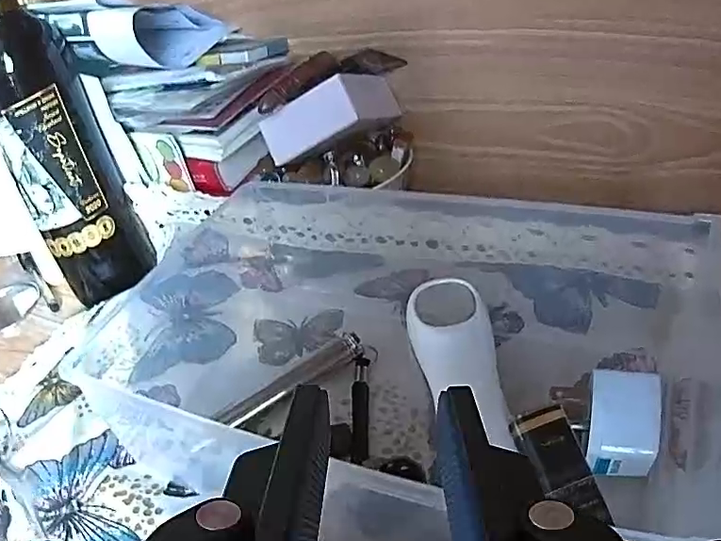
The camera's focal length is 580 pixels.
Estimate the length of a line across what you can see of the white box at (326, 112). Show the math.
True span ≈ 9.2 cm
Edge pixels: (265, 139), (388, 87)
Span in the image = √((388 - 265)² + (139 - 87)²) = 134 px
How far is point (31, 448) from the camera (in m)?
0.275
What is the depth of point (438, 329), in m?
0.257
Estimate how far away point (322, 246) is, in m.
0.377
